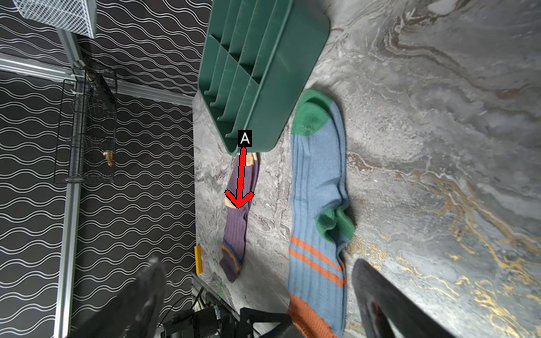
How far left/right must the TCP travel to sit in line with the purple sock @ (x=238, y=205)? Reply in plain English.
From here, 2.0 inches left.
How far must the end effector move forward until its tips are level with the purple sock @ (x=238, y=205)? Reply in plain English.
12.1 inches along the approach axis.
